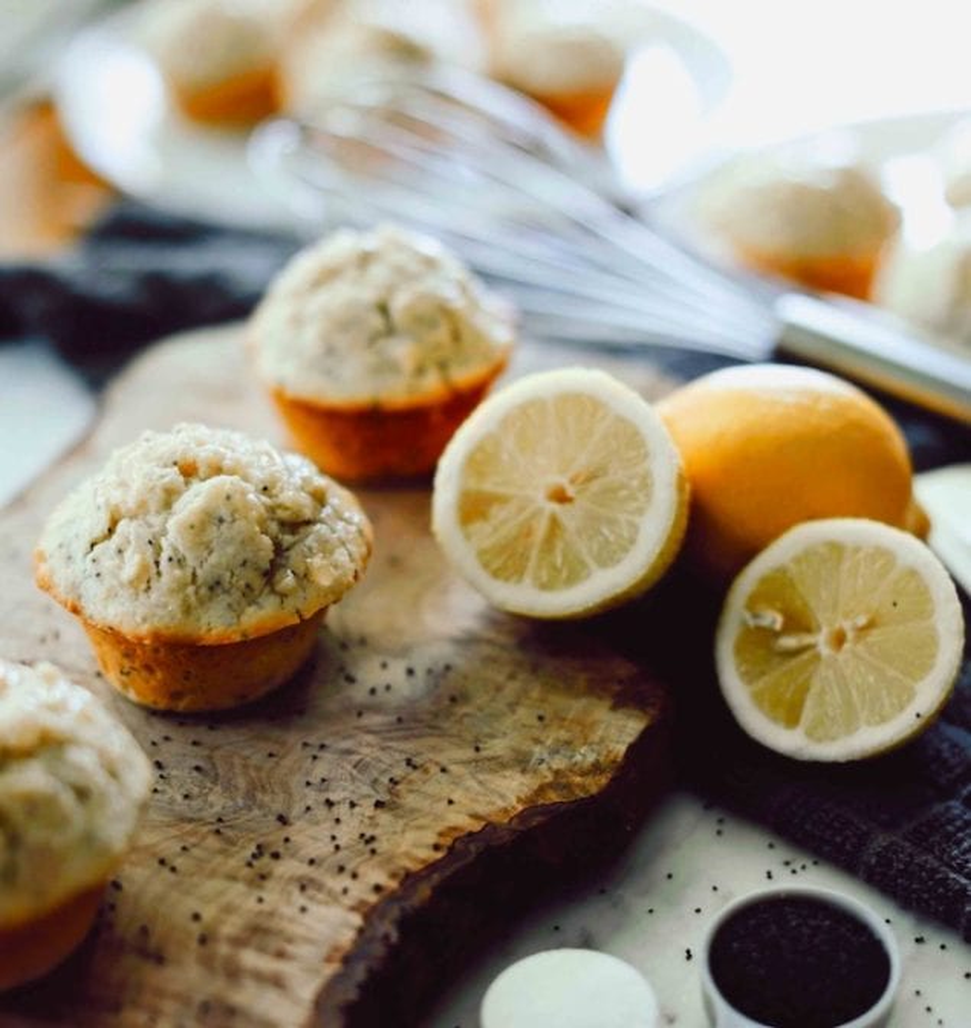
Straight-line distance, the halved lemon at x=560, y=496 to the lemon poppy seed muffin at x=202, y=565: 0.088 m.
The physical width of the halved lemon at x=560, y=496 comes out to 0.061 m.
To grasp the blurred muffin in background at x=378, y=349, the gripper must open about 0.065 m.
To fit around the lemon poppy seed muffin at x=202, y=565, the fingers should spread 0.076 m.
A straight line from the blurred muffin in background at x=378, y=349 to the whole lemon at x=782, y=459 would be 0.117 m long.
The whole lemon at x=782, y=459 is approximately 0.055 m in width.
